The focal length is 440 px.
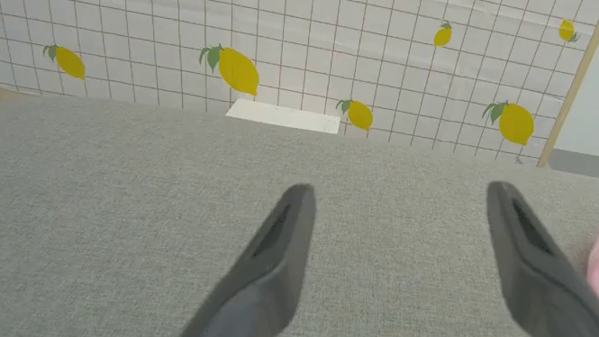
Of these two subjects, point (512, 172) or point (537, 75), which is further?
point (537, 75)

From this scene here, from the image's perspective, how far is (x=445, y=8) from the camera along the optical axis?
0.800 metres

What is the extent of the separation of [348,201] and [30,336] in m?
0.200

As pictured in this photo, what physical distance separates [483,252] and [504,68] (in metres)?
0.667

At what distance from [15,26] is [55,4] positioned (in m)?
0.107

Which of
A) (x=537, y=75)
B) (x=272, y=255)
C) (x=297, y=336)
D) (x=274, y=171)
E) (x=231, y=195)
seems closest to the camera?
(x=272, y=255)

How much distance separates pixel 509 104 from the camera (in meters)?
0.871

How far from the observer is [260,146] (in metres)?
0.398

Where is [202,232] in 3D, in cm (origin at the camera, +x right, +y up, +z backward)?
(-6.0, -4.0, -29.5)

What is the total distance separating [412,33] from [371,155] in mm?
527

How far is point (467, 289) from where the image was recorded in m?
0.261

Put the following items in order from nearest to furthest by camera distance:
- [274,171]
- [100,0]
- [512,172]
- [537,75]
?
1. [274,171]
2. [512,172]
3. [537,75]
4. [100,0]

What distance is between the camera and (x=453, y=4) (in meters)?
0.792

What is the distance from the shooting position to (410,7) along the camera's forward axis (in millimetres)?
811

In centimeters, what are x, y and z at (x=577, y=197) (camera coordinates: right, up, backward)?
(25.4, -2.7, -36.8)

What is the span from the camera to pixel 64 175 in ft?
1.130

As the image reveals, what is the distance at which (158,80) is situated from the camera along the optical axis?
0.986m

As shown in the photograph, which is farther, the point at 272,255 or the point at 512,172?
the point at 512,172

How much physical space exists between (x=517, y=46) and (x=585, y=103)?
1.190ft

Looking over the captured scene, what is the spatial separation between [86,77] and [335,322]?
938 mm

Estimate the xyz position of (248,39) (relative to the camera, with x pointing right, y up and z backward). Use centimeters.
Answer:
(-9.9, 25.8, -90.2)

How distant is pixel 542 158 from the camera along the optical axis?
0.914 metres

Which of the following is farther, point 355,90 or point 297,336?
point 355,90
